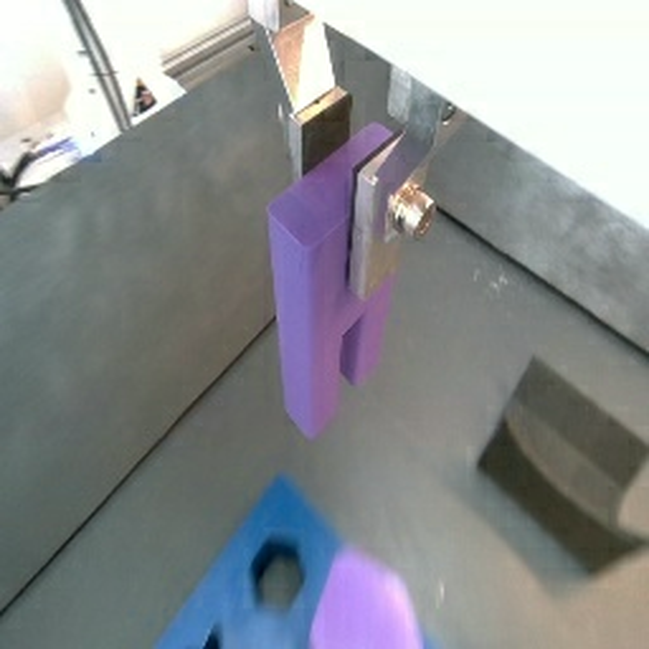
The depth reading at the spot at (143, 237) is 39.1 cm.
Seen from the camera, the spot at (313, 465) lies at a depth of 40.0 cm.
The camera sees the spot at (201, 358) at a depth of 42.7 cm.
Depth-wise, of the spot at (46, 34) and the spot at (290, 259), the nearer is the spot at (290, 259).
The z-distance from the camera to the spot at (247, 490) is 38.7 cm.
